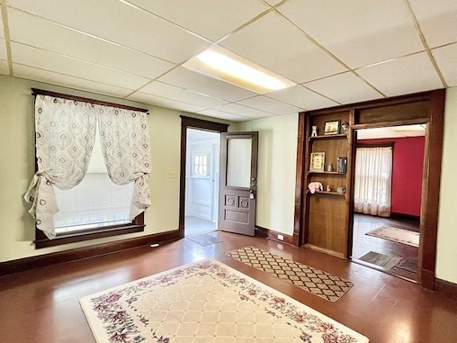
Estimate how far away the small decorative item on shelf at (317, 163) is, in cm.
416.0
